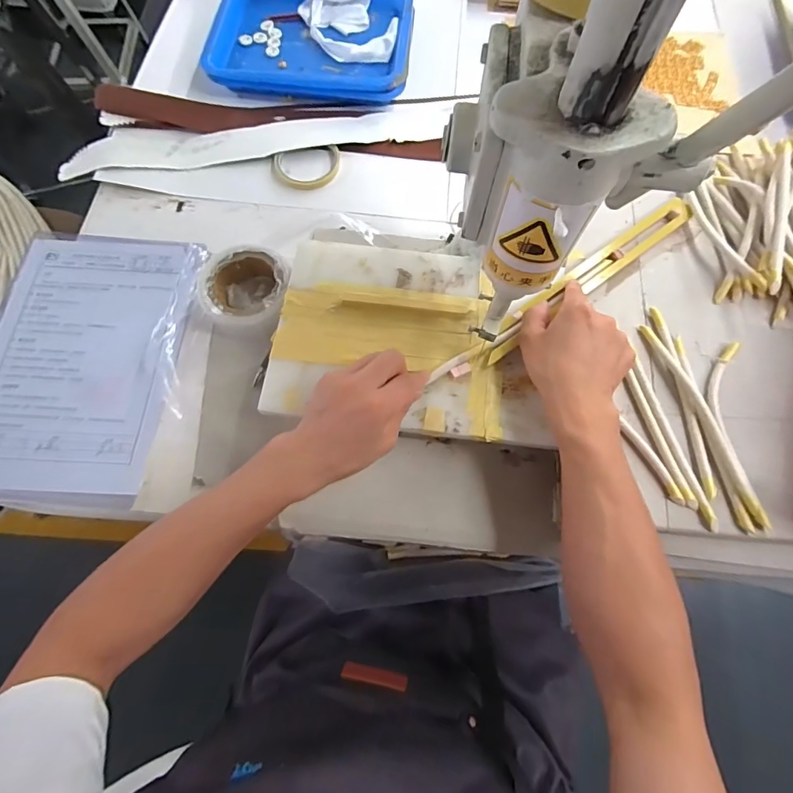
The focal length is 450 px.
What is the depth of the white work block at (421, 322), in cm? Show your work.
Endpoints: (258, 410), (553, 444)
Actual span ≈ 30.6 cm
Apparent span = √((553 − 258)² + (444 − 410)²) = 297 px
Depth = focal length × actual span / apparent span = 450 × 30.6 / 297 = 46.4 cm
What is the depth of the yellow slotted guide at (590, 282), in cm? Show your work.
Endpoints: (487, 350), (685, 206)
Actual span ≈ 26.3 cm
Apparent span = √((685 − 487)² + (350 − 206)²) = 245 px
Depth = focal length × actual span / apparent span = 450 × 26.3 / 245 = 48.3 cm
